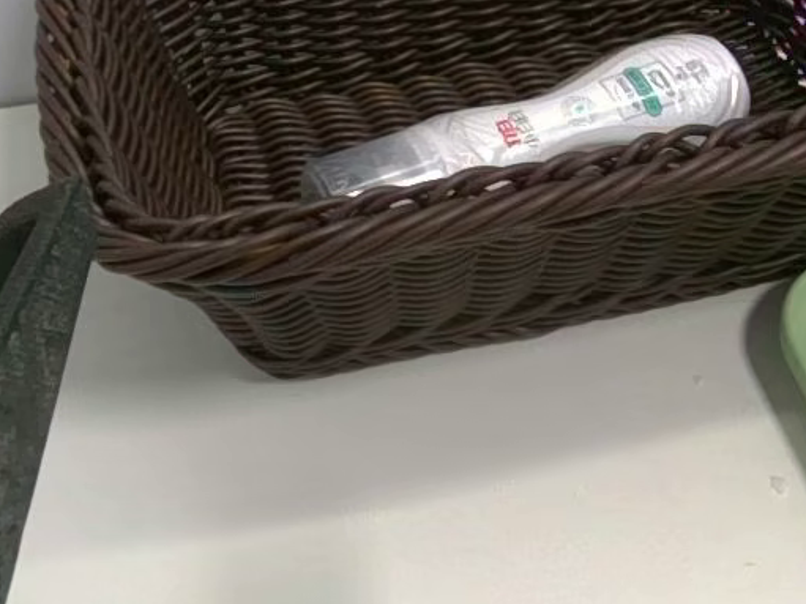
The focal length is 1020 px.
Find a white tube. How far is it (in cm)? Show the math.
Pixel: (540, 117)
Endpoints: (312, 159), (742, 70)
Span in pixels = sqrt((742 - 312)^2 + (159 - 70)^2) = 439 px
Real span: about 14.7 cm
Depth = focal length * real span / span in pixels = 1020 * 14.7 / 439 = 34.2 cm
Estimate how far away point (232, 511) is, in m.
0.294
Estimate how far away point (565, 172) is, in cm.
24.5
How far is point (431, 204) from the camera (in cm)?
23.9
